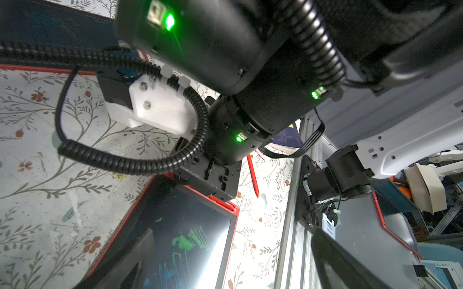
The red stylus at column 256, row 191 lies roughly 9 inches from the fingertips.
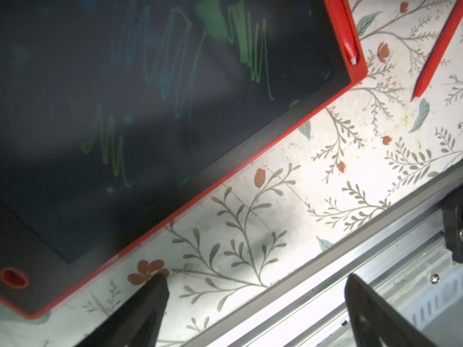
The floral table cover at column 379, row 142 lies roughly 5 inches from the fingertips.
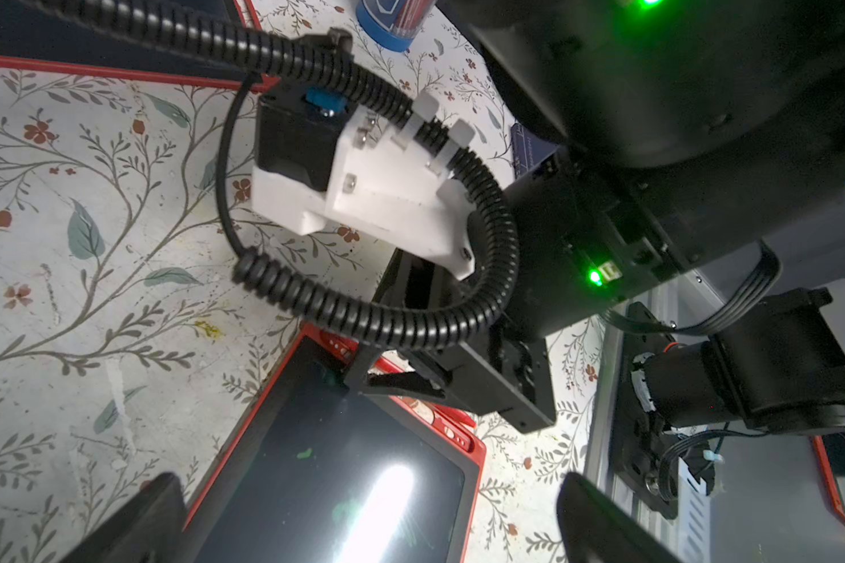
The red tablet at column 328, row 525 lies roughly 5 inches from the fingertips.
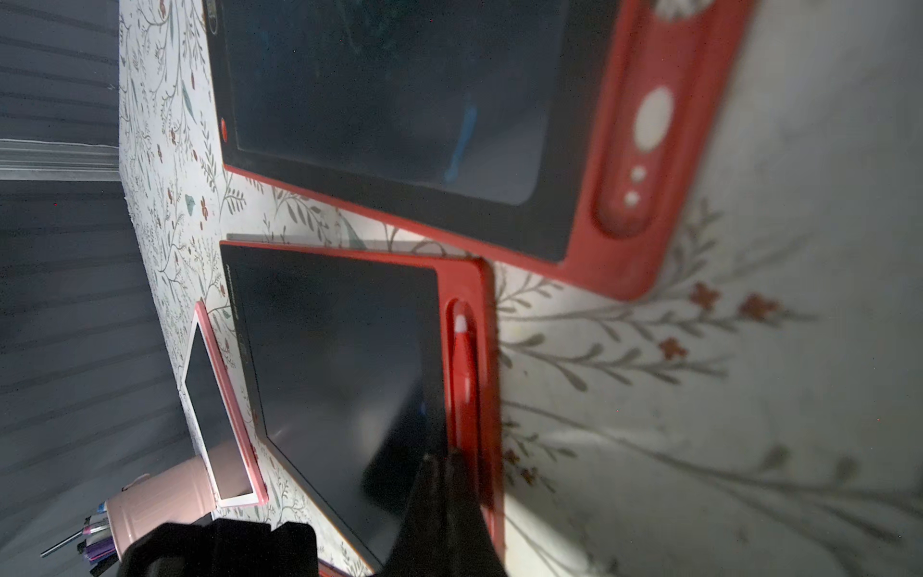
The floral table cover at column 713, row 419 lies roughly 3 inches from the fingertips.
